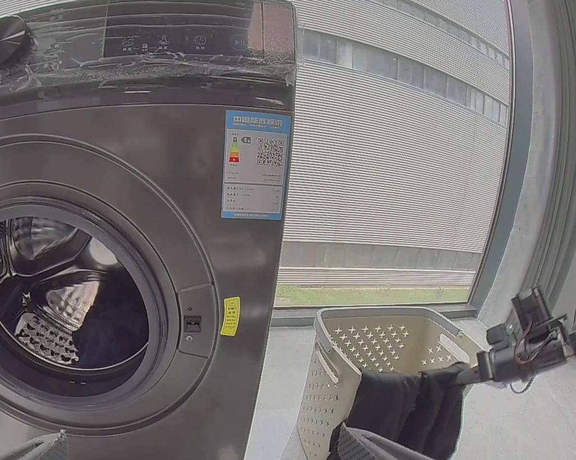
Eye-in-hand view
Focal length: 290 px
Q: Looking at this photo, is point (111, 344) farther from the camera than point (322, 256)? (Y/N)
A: N
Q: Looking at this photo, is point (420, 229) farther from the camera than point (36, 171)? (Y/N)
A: Y
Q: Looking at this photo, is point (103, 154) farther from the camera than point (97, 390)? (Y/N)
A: N
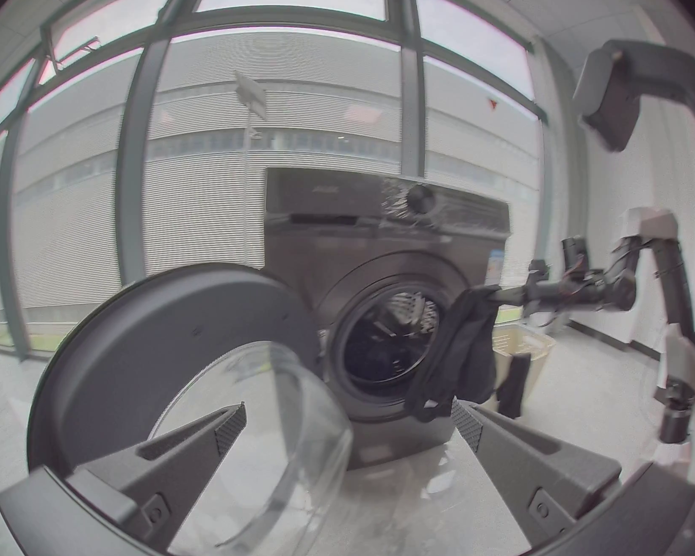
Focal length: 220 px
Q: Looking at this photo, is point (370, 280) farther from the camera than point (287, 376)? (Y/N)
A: Y
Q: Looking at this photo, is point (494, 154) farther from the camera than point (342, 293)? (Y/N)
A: Y
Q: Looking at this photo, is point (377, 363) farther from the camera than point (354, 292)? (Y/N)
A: Y
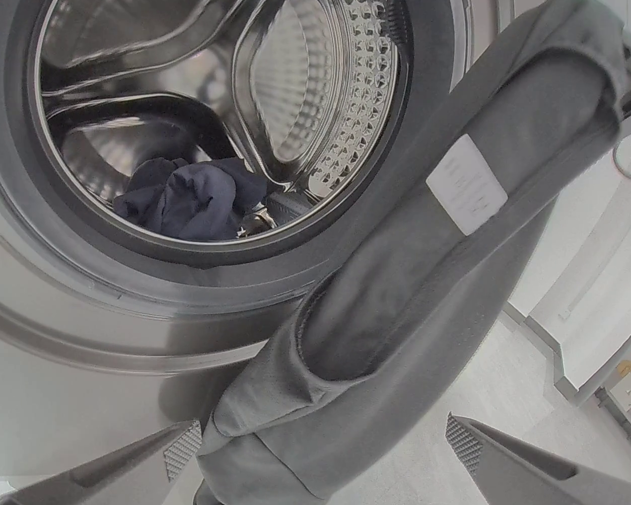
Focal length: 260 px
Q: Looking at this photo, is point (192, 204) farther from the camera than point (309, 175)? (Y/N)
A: N
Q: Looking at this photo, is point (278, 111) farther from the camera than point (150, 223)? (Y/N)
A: Y
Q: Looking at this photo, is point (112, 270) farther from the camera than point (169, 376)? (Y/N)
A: N
